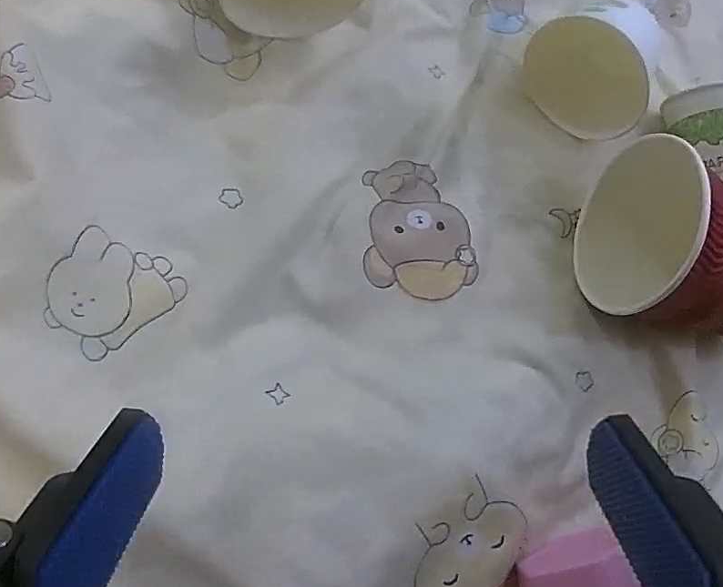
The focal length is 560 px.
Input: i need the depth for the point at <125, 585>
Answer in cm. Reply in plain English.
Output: The camera sees the point at <125, 585> at a depth of 13.6 centimeters.
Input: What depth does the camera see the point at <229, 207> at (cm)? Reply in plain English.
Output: Along the camera's viewing axis, the point at <229, 207> is 22.0 centimeters out.
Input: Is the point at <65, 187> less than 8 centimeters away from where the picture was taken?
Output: Nope.
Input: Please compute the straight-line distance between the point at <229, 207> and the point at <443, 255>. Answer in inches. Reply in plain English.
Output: The distance from the point at <229, 207> to the point at <443, 255> is 3.7 inches.
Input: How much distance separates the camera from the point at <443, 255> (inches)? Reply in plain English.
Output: The range from the camera to the point at <443, 255> is 9.5 inches.
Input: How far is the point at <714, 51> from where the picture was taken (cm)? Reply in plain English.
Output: The point at <714, 51> has a depth from the camera of 34.9 centimeters.
